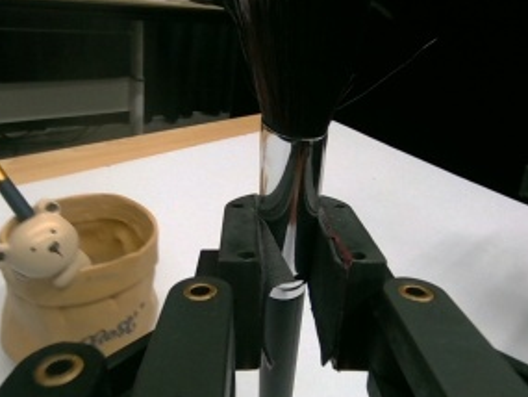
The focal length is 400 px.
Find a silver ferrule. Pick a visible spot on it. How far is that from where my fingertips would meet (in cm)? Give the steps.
Where the fingertips would meet: at (279, 236), depth ≈ 11.4 cm
Silver ferrule: at (291, 156), depth ≈ 8.3 cm
Forward = object depth - fingertip depth = 8.3 - 11.4 = -3.1 cm
Right of the fingertips ≈ 0.0 cm
Down from the fingertips ≈ -1.8 cm
Straight-line distance = √(forward² + right² + down²) = √((-3.1)² + 0.0² + (-1.8)²) = 3.6 cm
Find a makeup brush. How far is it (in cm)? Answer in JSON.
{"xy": [2, 182], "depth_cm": 19.6}
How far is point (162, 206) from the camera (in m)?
0.377
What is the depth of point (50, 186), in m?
0.375
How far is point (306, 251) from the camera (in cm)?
9.5
